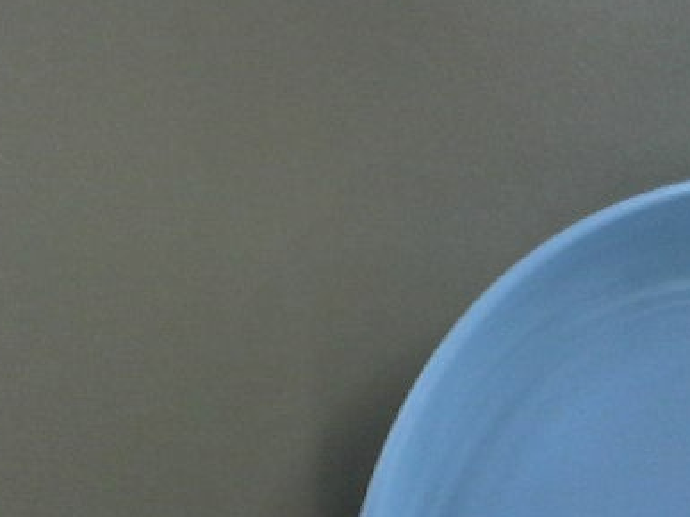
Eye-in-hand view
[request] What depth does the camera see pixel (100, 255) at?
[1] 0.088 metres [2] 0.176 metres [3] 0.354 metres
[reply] [2]
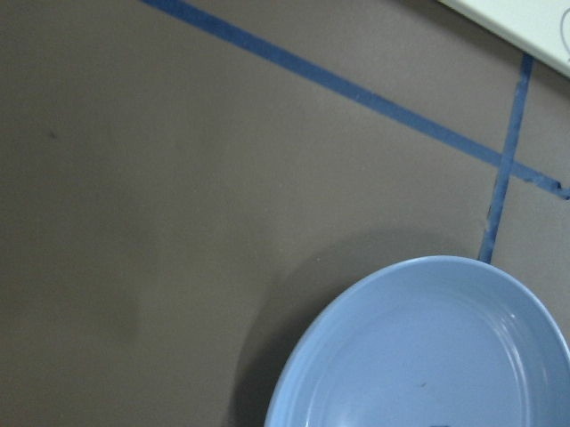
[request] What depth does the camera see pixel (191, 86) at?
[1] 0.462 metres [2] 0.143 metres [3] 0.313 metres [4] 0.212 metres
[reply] [4]
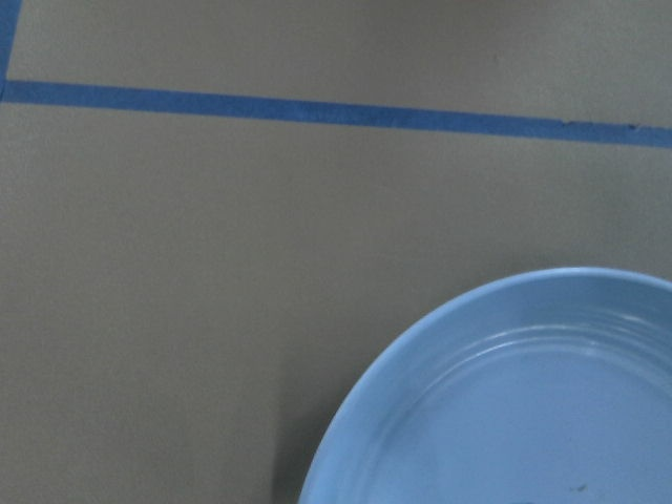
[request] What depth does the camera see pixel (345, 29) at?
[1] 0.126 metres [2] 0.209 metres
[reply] [2]
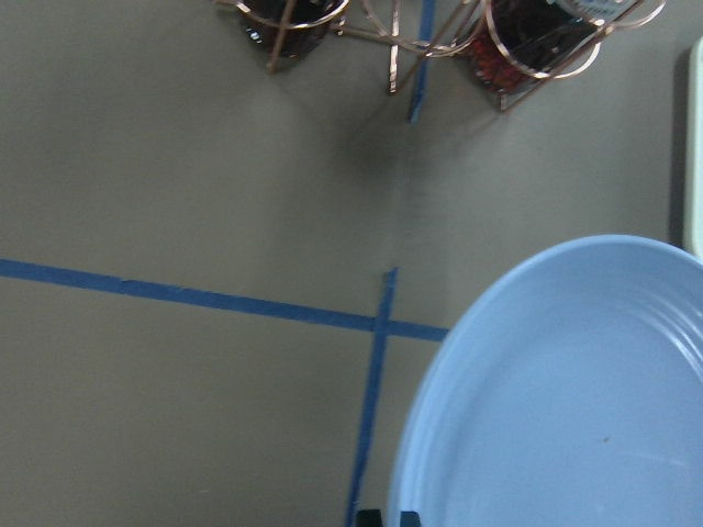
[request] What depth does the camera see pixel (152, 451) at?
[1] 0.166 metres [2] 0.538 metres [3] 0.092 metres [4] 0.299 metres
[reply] [4]
